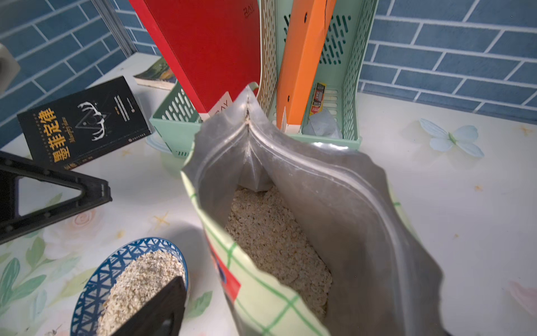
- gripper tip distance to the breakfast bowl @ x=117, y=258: 24.1cm.
